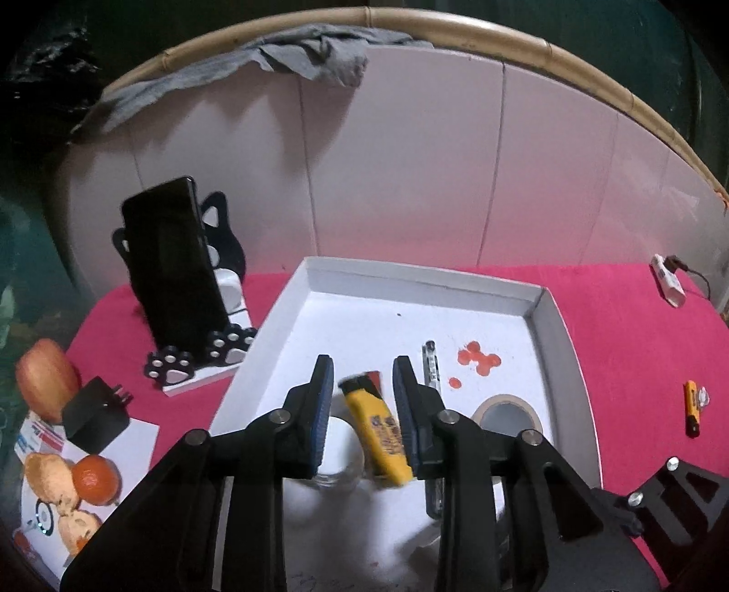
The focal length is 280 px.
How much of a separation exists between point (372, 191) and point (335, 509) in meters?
0.27

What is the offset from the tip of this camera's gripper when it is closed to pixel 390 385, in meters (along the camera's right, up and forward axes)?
(0.023, -0.033, 0.080)

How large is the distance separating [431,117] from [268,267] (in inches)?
9.31

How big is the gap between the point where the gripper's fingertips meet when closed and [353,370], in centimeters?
9.5

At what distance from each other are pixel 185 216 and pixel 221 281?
7.1 centimetres

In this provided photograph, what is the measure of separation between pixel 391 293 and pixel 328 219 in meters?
0.10

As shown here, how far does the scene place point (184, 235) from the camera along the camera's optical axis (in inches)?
7.49

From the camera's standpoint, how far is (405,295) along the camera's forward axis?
27.4 centimetres

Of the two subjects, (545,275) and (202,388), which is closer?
(202,388)

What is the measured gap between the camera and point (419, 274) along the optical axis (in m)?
0.26

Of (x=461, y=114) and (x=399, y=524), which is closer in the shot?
(x=399, y=524)

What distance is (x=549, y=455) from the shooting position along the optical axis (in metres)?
0.06

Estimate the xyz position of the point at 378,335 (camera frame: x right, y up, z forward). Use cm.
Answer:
(1.6, -3.2, 24.9)

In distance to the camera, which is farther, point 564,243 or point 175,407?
point 564,243

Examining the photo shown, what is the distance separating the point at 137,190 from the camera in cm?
22.4

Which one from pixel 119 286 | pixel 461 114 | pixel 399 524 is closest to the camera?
pixel 399 524

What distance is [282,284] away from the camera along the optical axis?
0.30 metres

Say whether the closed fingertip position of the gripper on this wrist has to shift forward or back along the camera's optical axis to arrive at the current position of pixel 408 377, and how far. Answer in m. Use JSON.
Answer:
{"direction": "back", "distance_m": 0.028}

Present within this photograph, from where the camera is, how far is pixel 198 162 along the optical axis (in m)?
0.22

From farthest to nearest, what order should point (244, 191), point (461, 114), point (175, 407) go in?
point (244, 191) > point (461, 114) > point (175, 407)

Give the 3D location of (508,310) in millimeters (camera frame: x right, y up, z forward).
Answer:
(152, -12, 260)

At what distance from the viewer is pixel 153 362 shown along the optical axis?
0.17 metres

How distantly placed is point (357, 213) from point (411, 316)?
0.12 meters

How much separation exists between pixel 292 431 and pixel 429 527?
131 millimetres

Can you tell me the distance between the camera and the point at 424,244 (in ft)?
1.00

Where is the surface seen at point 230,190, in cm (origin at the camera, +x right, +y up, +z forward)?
(-13.0, 10.9, 24.6)

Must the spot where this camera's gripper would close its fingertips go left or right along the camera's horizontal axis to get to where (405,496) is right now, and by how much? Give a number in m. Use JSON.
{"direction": "right", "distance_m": 0.029}
